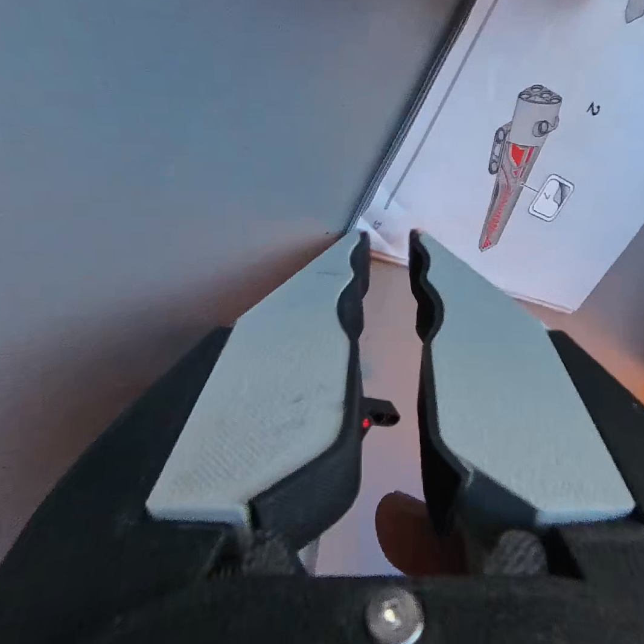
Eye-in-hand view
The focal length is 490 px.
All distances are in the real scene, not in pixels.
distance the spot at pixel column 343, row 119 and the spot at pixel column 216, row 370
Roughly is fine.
8 cm.
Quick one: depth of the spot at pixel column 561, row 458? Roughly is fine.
7 cm.
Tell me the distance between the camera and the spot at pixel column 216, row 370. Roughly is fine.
9 cm.
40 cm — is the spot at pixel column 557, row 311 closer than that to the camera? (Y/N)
Y.
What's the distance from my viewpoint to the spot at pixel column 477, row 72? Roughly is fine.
13 cm.
